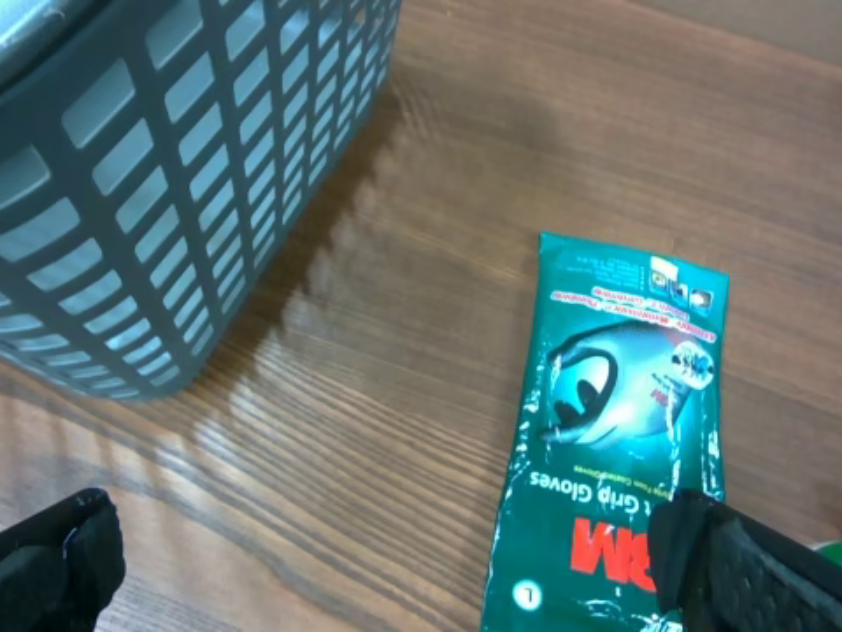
Tool tip moves 0.2 m along its heading. Still short of the grey plastic basket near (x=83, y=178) afterwards?
Answer:
no
Sideways move to line up with the grey plastic basket, please. I need it in m.
Answer:
About 0.091 m left, I think.
Forward gap along the approach axis between gripper tips and the teal packet? I need it in m.
Answer:
0.215 m ahead.
In the wrist camera image, does the gripper need to move up or down to point straight at the grey plastic basket?
Answer:
Up, in the image.
For alignment with the teal packet, would you move the gripper left or right?
Answer:
Right.
